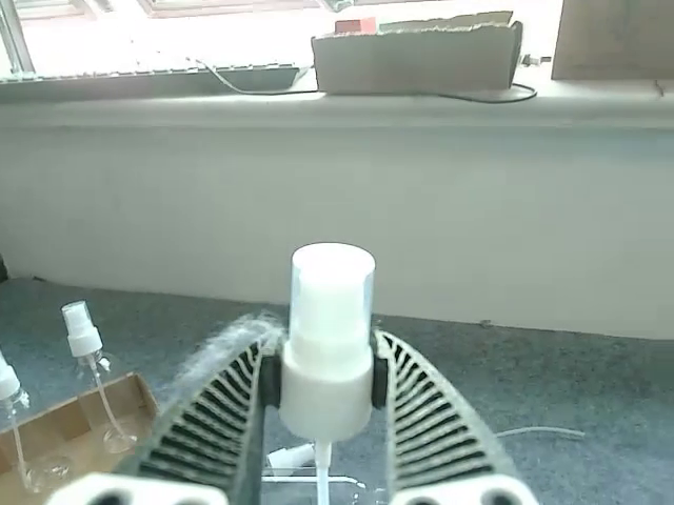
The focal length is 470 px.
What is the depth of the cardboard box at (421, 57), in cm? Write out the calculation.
Actual span ≈ 17.7 cm
Edges: (315, 67), (519, 48)
Span in pixels = √((519 − 315)² + (67 − 48)²) = 205 px
Depth = focal length × actual span ÷ span in pixels = 470 × 17.7 ÷ 205 = 40.6 cm
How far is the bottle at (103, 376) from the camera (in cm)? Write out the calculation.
Actual span ≈ 4.3 cm
Edges: (78, 381), (125, 372)
Span in pixels = √((125 − 78)² + (381 − 372)²) = 48 px
Depth = focal length × actual span ÷ span in pixels = 470 × 4.3 ÷ 48 = 42.1 cm
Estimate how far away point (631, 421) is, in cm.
42.2
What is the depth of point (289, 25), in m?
0.841
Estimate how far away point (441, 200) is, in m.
0.493
